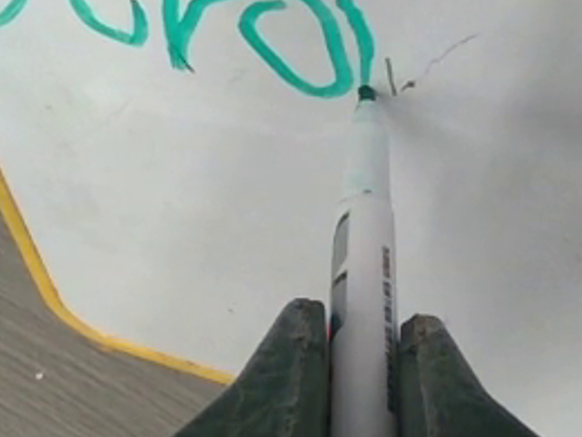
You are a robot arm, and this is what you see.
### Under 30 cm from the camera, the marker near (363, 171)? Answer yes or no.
yes

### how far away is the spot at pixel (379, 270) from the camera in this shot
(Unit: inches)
5.6

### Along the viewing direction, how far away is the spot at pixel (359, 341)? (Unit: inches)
5.0

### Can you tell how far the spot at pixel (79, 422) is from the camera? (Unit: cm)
36.4

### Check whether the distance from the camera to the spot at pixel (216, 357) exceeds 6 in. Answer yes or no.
yes

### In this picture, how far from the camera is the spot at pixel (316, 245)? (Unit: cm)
23.4

